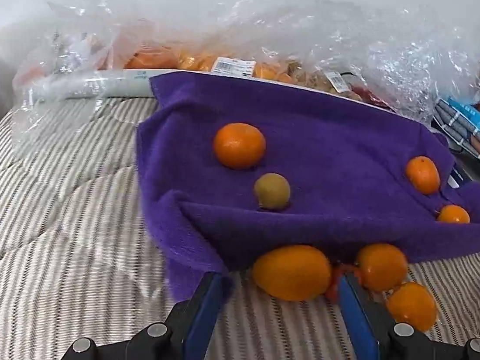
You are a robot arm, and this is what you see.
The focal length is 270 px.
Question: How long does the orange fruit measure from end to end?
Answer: 4.4 cm

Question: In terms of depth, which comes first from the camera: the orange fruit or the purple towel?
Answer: the orange fruit

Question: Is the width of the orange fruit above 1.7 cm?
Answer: yes

